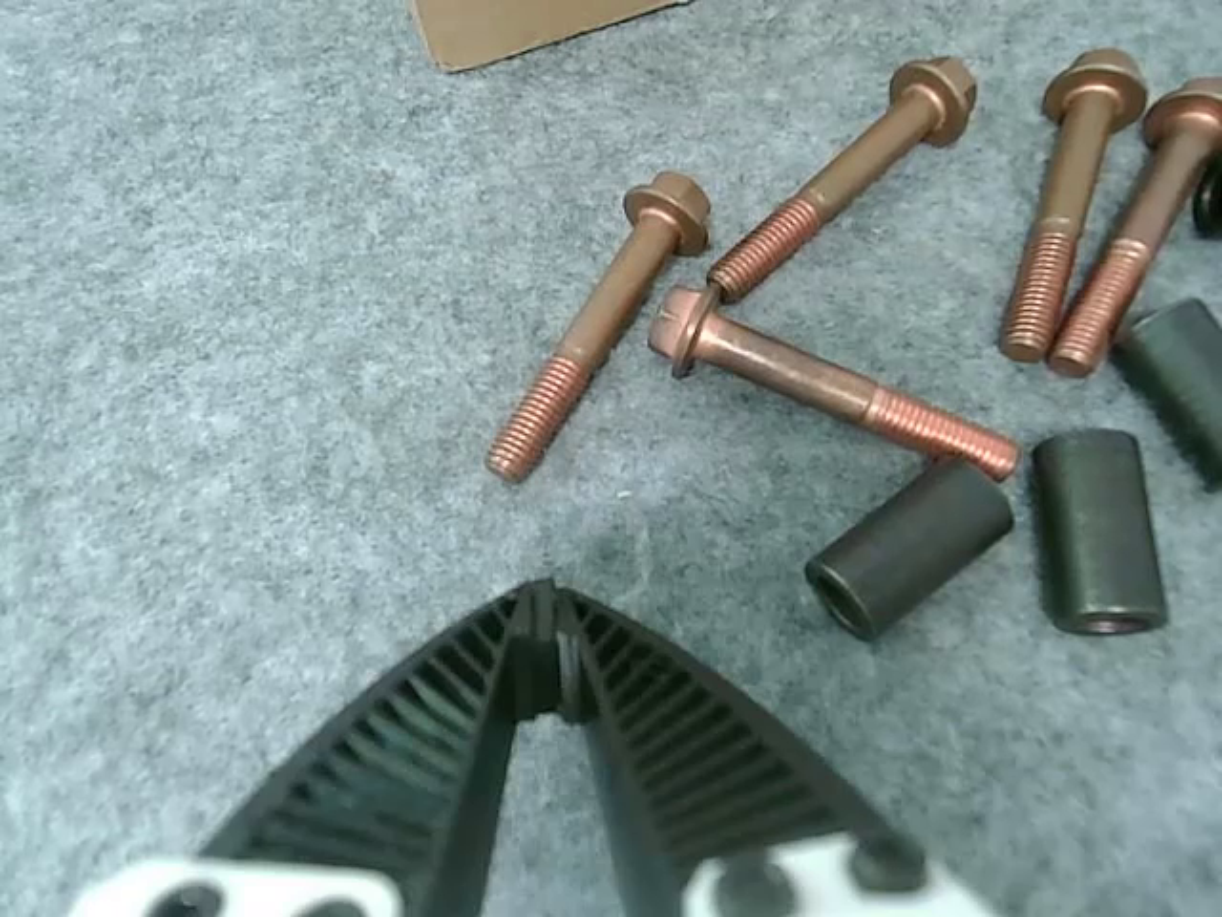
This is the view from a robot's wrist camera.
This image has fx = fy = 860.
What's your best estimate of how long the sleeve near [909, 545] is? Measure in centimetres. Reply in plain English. It's about 3.7 cm long.
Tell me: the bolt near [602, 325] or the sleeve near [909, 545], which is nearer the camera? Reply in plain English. Should be the sleeve.
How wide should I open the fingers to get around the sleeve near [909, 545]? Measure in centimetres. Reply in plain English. 1.7 cm, roughly.
